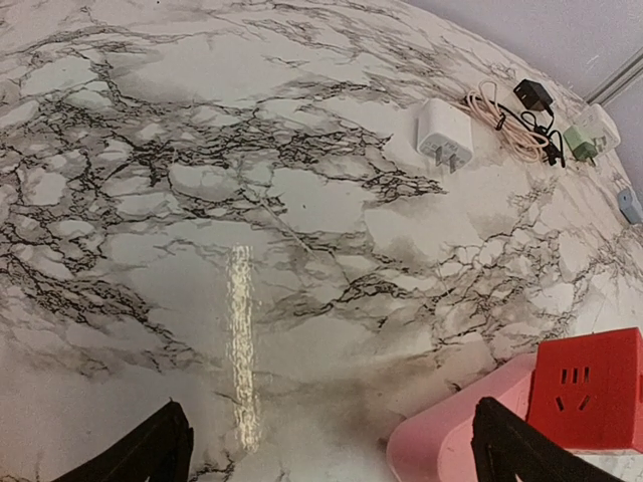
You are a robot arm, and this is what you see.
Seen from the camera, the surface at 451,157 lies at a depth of twenty-four centimetres.
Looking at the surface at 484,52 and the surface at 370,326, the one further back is the surface at 484,52.
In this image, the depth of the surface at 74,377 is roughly eleven centimetres.
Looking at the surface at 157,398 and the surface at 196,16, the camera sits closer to the surface at 157,398.
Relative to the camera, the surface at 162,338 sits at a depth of fourteen centimetres.
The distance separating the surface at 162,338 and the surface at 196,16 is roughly twenty-six centimetres.
